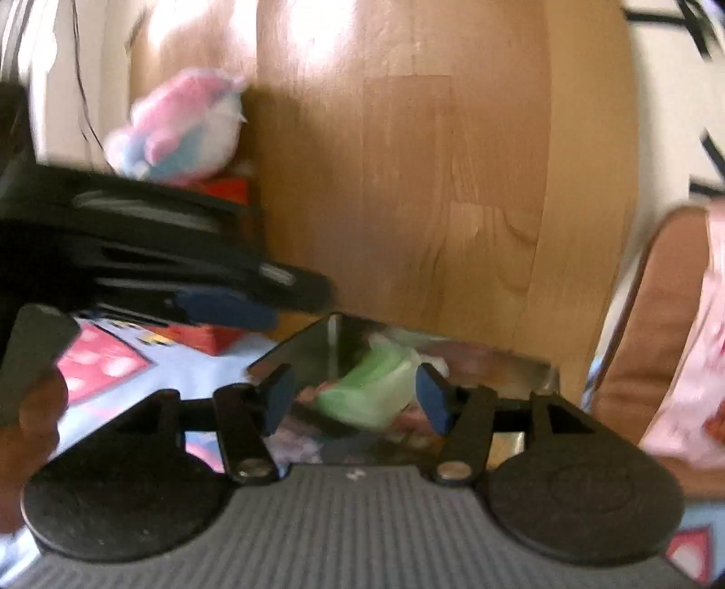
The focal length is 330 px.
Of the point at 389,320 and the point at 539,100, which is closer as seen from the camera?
the point at 539,100

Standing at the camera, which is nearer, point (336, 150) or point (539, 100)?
point (539, 100)

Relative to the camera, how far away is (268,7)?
0.29m

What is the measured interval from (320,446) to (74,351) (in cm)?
40.1

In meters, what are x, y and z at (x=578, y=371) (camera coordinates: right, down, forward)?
(0.248, 0.089, 0.304)

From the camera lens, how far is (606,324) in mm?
278

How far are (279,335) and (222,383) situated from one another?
11.3 cm

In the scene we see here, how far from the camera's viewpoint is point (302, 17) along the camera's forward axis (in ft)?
0.93

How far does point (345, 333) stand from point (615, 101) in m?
0.33

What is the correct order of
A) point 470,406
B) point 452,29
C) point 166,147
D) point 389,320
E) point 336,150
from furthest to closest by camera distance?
1. point 389,320
2. point 336,150
3. point 166,147
4. point 452,29
5. point 470,406

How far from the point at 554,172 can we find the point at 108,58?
81.8 centimetres

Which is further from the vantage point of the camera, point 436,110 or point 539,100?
point 436,110

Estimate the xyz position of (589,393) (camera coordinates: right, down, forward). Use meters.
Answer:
(0.262, 0.113, 0.294)

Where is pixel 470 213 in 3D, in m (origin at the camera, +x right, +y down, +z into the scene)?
(0.108, -0.072, 0.295)

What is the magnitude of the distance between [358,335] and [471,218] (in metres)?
0.15

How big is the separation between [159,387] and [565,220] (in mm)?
435

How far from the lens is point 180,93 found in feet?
0.89

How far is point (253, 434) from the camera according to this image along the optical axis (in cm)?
6.9

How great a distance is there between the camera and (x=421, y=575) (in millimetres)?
33

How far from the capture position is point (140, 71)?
414 millimetres

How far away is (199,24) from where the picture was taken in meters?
0.33

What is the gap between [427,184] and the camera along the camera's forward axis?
30.2cm

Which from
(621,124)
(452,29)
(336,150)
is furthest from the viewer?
(336,150)
